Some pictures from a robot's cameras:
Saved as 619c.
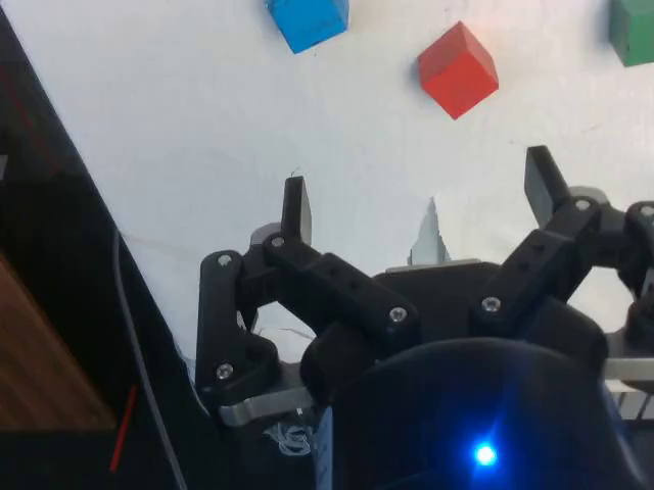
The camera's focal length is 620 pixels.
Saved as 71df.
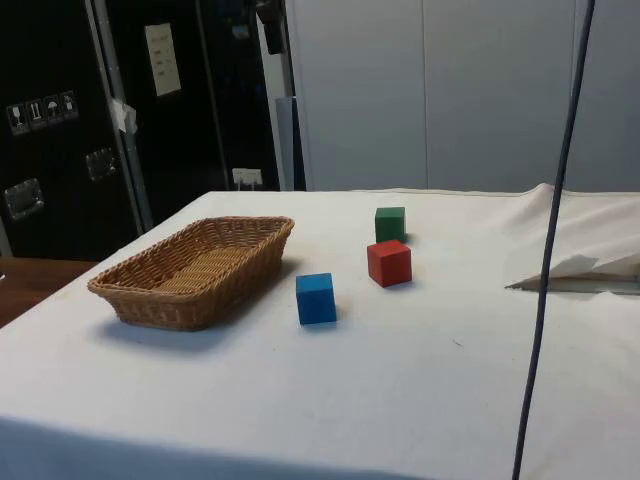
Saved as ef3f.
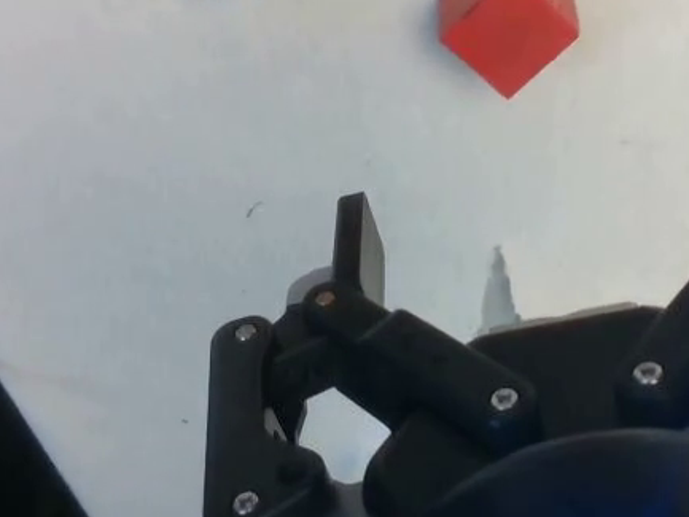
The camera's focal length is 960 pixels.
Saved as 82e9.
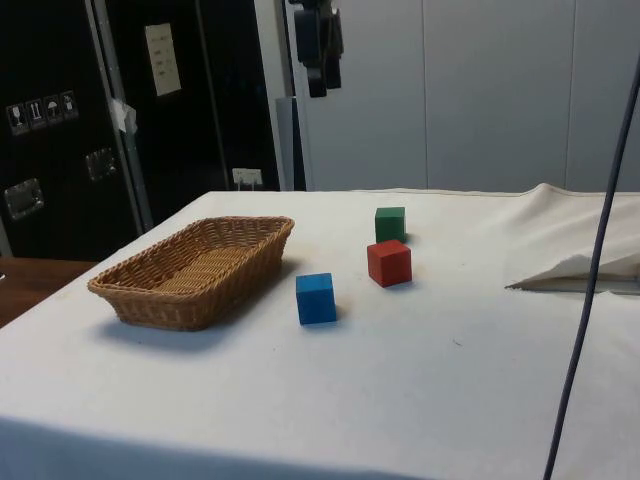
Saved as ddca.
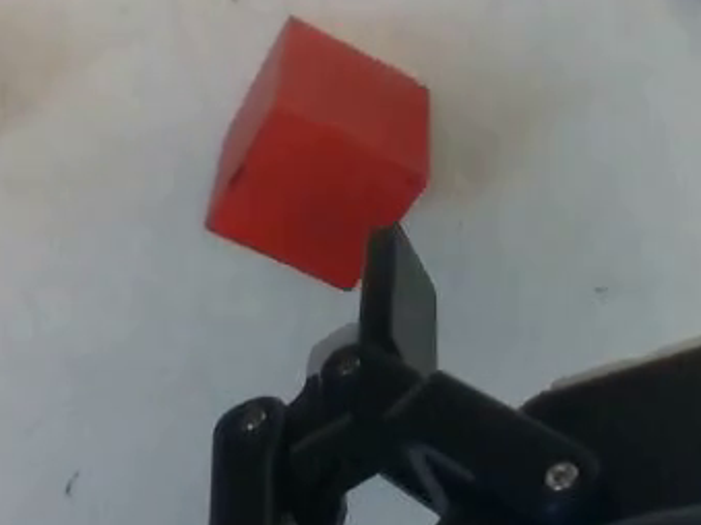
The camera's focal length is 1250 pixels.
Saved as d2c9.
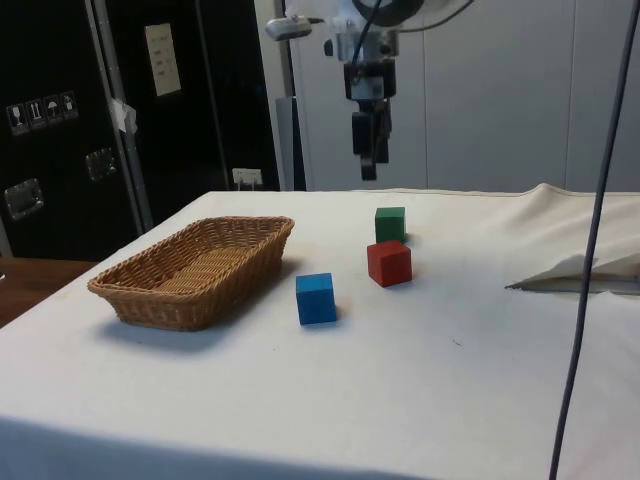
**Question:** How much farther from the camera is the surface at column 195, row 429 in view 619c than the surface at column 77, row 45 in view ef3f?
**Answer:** 642 millimetres.

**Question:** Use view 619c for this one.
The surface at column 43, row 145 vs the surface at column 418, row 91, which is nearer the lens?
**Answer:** The surface at column 418, row 91.

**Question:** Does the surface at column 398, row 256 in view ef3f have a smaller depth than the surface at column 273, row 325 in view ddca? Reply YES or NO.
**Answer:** NO.

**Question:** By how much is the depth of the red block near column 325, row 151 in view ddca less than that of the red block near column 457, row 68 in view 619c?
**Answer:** 172 millimetres.

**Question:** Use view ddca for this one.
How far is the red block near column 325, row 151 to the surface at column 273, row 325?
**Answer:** 120 millimetres.

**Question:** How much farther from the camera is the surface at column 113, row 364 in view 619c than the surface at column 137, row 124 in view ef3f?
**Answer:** 701 millimetres.

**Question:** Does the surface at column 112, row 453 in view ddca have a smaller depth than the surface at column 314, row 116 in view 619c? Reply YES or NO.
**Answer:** YES.

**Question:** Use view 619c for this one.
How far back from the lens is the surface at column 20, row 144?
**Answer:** 1614 millimetres.

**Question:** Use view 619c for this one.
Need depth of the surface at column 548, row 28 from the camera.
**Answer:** 545 millimetres.

